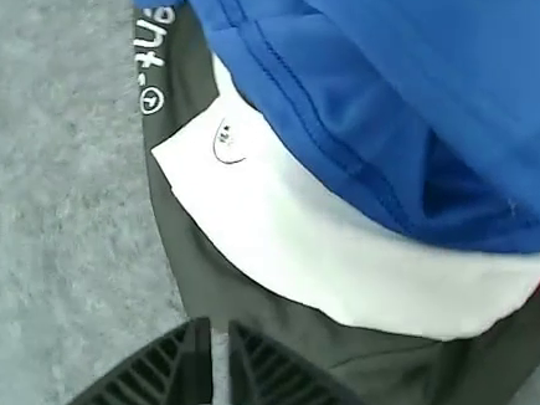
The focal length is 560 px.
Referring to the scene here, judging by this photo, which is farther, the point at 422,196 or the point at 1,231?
the point at 1,231

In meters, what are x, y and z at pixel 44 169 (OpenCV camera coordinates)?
(-0.109, -0.016, 0.267)

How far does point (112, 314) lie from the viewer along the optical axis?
249 millimetres

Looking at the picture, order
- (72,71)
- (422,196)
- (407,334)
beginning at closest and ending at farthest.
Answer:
1. (422,196)
2. (407,334)
3. (72,71)

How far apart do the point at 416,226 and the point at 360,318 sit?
44mm

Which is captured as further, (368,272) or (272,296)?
(272,296)

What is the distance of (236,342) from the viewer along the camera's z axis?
0.395ft

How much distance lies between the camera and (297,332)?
0.740 ft

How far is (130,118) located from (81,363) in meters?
0.116

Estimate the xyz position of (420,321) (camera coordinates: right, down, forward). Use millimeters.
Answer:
(54, 43, 202)

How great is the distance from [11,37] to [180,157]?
121 millimetres

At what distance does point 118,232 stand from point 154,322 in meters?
0.045

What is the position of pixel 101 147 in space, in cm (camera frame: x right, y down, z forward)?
(-8.1, -2.6, 26.6)

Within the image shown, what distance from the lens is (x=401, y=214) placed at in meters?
0.189

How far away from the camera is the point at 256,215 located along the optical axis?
218mm

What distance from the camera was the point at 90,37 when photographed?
10.96 inches

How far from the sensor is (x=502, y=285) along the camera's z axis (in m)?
0.191

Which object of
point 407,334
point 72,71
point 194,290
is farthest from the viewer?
point 72,71

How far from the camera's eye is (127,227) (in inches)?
10.08

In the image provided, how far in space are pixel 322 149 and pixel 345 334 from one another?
7.3cm

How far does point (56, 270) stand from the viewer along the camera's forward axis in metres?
0.256

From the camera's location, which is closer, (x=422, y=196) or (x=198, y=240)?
(x=422, y=196)

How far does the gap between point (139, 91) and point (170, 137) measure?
32 millimetres
